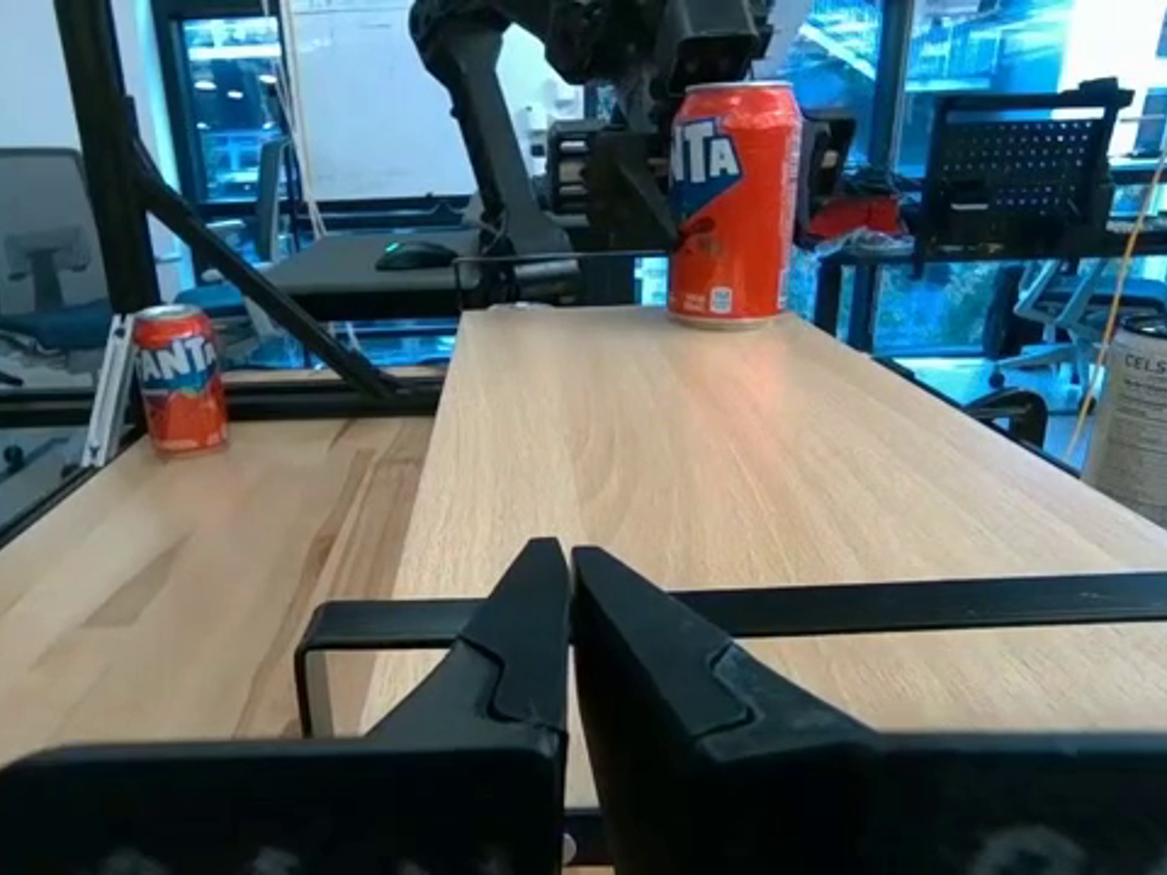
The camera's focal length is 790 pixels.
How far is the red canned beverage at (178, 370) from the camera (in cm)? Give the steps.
Physical size ≈ 12.8 cm
Endpoints: (169, 304), (190, 451)
Size in the image = √((190 − 169)² + (451 − 304)²) = 148 px
Depth = focal length × physical size / size in the image = 790 × 12.8 / 148 = 68.3 cm
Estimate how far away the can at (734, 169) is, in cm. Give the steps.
Physical size ≈ 12.0 cm
Endpoints: (732, 327), (736, 84)
Size in the image = √((736 − 732)² + (327 − 84)²) = 243 px
Depth = focal length × physical size / size in the image = 790 × 12.0 / 243 = 39.0 cm
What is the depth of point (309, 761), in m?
0.04
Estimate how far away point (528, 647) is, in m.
0.07
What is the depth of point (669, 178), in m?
0.41
